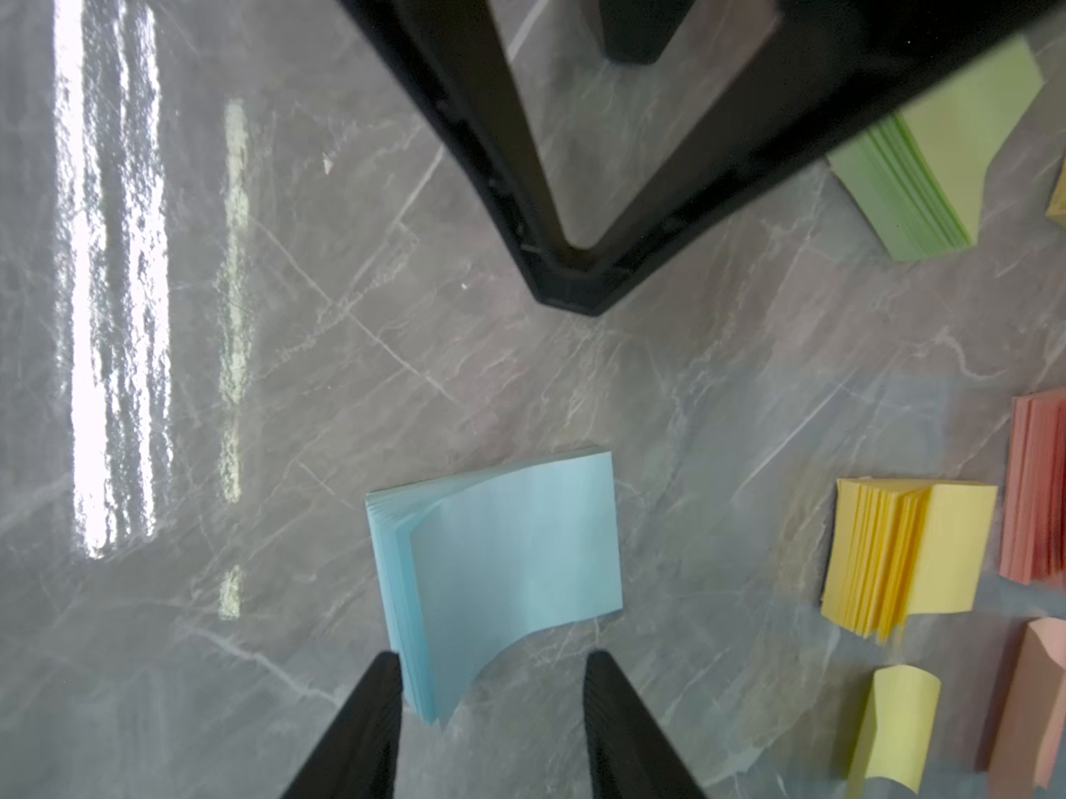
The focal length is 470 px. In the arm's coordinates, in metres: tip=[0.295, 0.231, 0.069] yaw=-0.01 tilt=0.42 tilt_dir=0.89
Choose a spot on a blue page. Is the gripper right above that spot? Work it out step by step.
Blue page: pixel (516, 548)
Where the gripper would land: (462, 584)
Gap right in the image ≈ 0.019 m
Gap up in the image ≈ 0.003 m
Image right, in the arm's axes = (cos(yaw), sin(yaw)) = (cos(-0.01), sin(-0.01)) = (1.000, -0.010)
Image up, in the arm's axes = (-sin(yaw), cos(yaw)) = (0.010, 1.000)
Move = gap right × image right + gap up × image up = 0.019 × (1.000, -0.010) + 0.003 × (0.010, 1.000) = (0.019, 0.003) m
New position = tip + move = (0.295, 0.231) + (0.019, 0.003) = (0.314, 0.234) m
Length of the move = √(0.019² + 0.003²) = 0.019 m
Lined up (within 0.02 m)? 0.019 < 0.02, so yes
